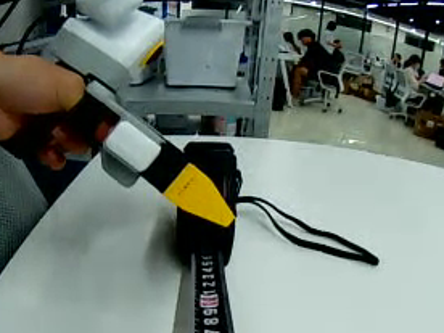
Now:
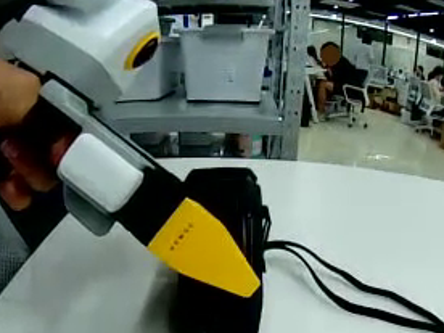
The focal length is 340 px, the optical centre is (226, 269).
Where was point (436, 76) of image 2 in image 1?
[412, 64]
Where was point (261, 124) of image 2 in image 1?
[236, 108]
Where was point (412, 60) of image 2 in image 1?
[390, 48]
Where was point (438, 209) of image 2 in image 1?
[385, 180]
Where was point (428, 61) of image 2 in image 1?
[406, 50]
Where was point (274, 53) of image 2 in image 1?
[250, 41]
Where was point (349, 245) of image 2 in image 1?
[303, 201]
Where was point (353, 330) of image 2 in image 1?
[302, 256]
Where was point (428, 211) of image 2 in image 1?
[375, 180]
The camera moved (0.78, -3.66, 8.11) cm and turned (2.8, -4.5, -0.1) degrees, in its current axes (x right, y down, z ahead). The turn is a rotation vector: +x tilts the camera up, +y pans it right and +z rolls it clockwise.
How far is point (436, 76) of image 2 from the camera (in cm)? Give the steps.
In image 1: (412, 64)
Lens distortion: too large to triangulate
Depth by eye ≈ 426.0 cm
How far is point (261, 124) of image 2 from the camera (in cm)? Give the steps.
In image 1: (236, 108)
Lens distortion: too large to triangulate
Depth by eye ≈ 87.1 cm
